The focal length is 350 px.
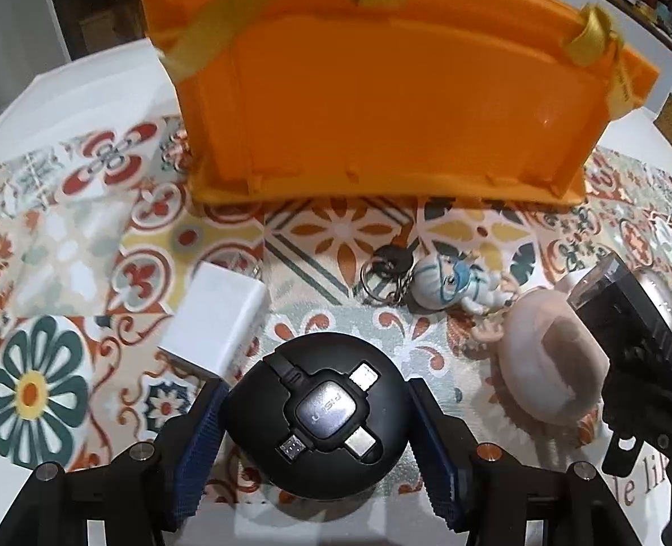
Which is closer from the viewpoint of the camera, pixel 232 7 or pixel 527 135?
pixel 232 7

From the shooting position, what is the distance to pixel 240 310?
0.480ft

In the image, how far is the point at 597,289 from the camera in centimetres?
10.5

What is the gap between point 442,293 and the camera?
0.526 feet

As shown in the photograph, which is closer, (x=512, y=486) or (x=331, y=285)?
(x=512, y=486)

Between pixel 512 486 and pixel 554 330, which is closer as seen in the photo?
pixel 512 486

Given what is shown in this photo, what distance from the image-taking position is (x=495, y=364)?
6.49 inches

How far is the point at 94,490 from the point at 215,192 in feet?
0.55

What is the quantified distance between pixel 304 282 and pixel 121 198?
0.15m

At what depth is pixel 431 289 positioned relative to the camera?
0.16 metres

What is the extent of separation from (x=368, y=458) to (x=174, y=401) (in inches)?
3.89

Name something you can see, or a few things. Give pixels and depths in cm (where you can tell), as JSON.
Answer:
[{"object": "tile-patterned mat", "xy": [35, 274], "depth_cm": 17.3}, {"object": "round black multi-plug cable reel", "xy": [315, 427]}]

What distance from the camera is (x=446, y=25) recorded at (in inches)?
4.68

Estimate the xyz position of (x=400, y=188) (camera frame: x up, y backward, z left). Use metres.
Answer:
(0.051, -0.205, -0.040)

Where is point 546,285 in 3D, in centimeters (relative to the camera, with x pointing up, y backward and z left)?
(-0.6, -19.5, -13.6)

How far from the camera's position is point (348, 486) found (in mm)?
91

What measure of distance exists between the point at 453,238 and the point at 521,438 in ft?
0.41

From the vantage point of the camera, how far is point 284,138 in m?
0.18
